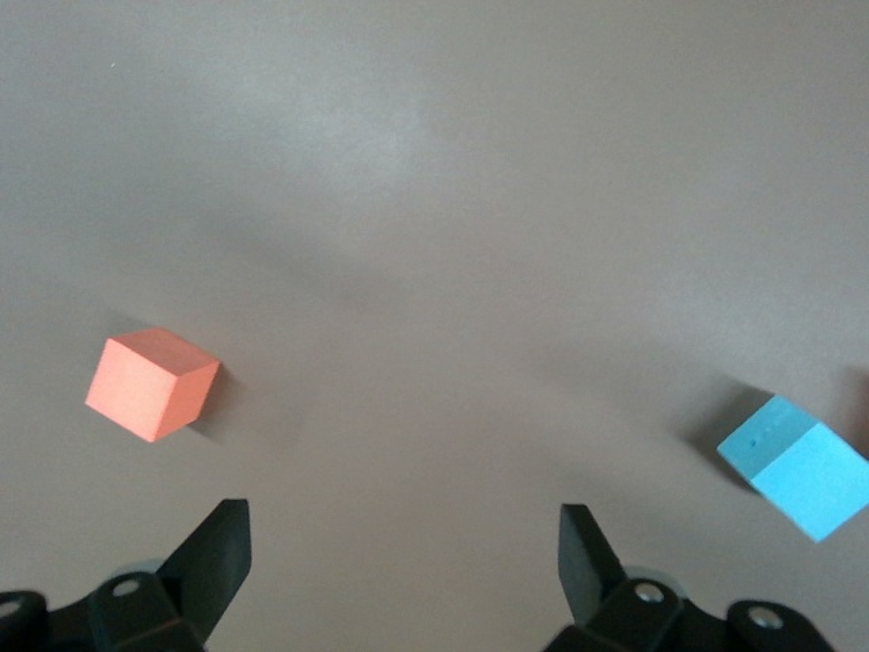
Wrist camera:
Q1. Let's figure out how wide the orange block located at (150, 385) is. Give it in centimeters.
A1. 8.8 centimeters

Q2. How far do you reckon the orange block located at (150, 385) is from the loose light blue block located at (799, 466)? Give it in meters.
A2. 0.456 meters

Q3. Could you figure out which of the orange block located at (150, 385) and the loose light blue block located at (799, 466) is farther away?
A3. the orange block

